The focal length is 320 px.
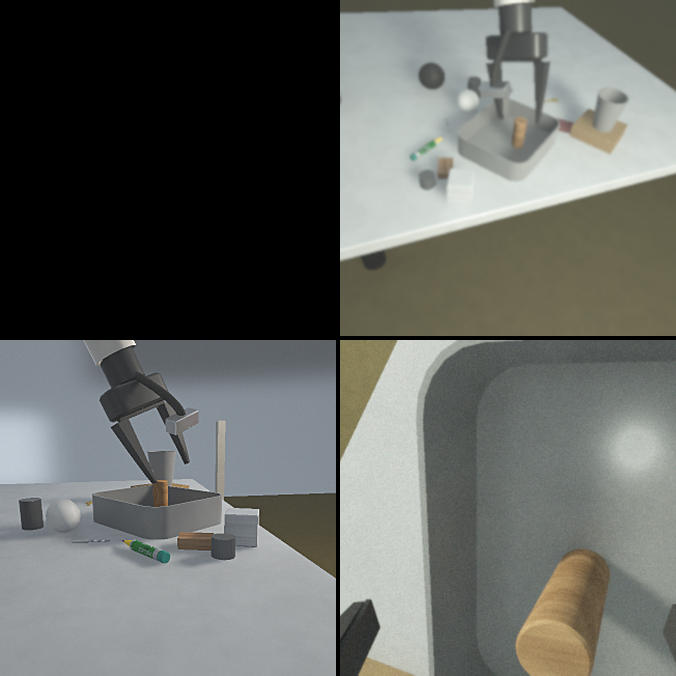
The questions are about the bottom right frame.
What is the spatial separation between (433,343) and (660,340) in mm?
126

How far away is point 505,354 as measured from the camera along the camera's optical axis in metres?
0.138

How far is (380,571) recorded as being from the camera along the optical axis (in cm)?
24.1

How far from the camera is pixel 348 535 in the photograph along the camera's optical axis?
245 millimetres

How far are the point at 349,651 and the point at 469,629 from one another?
13.2 cm

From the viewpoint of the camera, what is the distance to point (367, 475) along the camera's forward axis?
0.732 ft

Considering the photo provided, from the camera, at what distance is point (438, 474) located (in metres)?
0.151

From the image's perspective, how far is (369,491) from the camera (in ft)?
0.741

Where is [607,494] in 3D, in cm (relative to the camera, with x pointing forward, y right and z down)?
(16.2, 5.1, -0.7)

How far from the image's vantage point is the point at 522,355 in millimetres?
139

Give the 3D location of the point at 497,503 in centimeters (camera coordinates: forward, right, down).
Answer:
(18.7, -0.6, -0.2)

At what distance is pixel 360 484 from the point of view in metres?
0.228

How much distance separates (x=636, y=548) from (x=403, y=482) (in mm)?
149

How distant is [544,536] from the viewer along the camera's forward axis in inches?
7.12

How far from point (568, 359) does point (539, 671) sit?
0.131m

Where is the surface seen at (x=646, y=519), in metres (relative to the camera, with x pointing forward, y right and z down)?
(0.158, 0.070, 0.006)
